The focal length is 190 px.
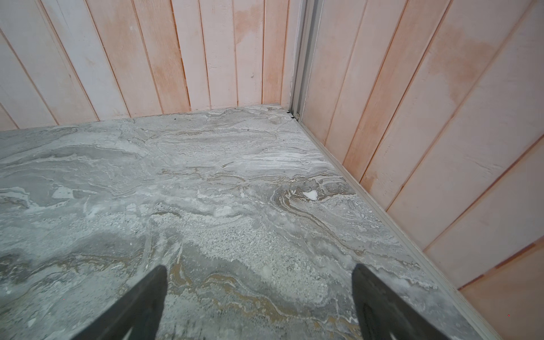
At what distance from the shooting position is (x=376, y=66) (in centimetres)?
30.4

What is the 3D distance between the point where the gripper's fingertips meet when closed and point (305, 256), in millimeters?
142

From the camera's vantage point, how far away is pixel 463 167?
0.720 ft

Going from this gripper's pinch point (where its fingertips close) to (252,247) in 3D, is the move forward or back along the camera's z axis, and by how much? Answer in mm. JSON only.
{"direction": "forward", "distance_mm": 128}

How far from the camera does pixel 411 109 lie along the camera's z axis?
263mm

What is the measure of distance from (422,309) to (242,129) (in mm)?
368

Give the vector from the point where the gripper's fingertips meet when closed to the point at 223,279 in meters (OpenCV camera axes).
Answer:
(-0.035, 0.060, 0.103)

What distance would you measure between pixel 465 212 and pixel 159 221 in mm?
371

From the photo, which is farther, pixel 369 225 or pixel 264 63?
pixel 264 63

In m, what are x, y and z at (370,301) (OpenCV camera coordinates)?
(0.046, 0.052, 0.078)

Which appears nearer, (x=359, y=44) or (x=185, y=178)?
(x=185, y=178)

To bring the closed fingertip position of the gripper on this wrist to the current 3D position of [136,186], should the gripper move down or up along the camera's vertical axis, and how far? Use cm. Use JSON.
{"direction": "up", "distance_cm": 2.1}

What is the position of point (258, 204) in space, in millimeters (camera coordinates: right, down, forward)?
(-1, 51, 269)

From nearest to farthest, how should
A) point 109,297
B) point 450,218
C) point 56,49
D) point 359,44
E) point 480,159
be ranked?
1. point 109,297
2. point 480,159
3. point 450,218
4. point 359,44
5. point 56,49

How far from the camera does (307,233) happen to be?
0.780ft

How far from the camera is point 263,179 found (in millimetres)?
306

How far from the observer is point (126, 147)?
1.179 ft

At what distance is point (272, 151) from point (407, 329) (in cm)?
31.3

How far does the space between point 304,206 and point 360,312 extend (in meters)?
0.185

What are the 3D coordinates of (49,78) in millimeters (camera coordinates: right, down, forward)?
(-409, -160, 373)

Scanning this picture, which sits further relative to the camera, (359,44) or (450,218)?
(359,44)

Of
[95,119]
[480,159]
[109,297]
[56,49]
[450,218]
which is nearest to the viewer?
[109,297]

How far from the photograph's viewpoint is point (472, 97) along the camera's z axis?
0.204 metres

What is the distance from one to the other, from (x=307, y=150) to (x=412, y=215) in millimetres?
187

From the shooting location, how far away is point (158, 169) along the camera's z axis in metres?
0.316

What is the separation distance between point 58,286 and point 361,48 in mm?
498

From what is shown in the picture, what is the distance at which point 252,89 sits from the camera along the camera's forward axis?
49.6 cm
